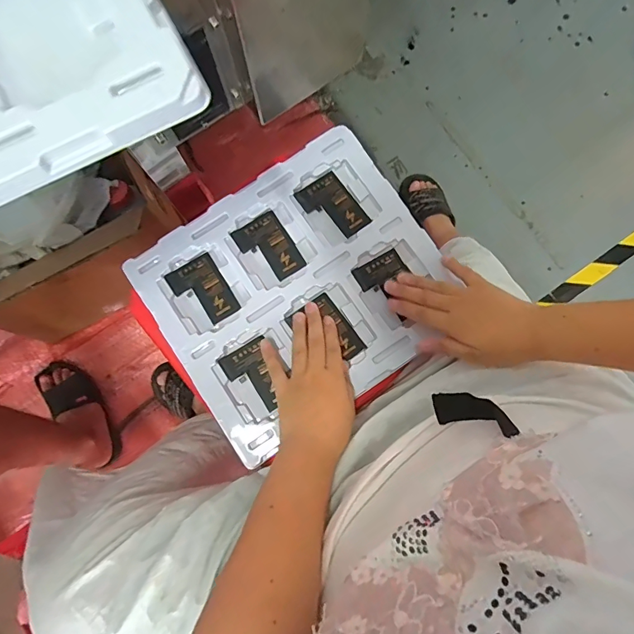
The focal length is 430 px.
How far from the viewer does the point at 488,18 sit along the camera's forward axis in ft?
3.652

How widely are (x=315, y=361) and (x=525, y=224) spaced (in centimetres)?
81.3

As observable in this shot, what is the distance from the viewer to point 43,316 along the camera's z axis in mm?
856

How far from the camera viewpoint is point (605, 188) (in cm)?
104.2

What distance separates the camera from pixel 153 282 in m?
0.494

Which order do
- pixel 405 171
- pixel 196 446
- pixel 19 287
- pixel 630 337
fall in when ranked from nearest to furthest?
pixel 630 337 < pixel 196 446 < pixel 19 287 < pixel 405 171

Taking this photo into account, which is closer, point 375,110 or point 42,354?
point 42,354

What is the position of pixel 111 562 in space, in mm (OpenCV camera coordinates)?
(-183, 219, 381)

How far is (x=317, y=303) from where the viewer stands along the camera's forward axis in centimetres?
49.1

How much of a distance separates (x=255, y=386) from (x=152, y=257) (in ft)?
0.633

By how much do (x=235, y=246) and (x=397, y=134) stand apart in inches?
29.38

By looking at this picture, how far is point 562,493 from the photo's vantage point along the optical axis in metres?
0.191

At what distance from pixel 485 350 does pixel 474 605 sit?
272mm

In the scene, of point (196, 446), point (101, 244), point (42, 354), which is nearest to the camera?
point (196, 446)

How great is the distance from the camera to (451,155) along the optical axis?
1.059 meters

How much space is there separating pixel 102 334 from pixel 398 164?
80.1 centimetres

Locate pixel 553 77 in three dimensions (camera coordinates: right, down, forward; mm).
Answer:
(605, -612, 1093)

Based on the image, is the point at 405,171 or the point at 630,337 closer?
the point at 630,337

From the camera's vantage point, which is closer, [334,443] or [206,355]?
[334,443]

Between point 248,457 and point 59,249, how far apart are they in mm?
476

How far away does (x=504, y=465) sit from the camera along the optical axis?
223 mm

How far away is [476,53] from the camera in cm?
108.8

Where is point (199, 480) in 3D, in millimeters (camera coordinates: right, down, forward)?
(-143, 199, 521)
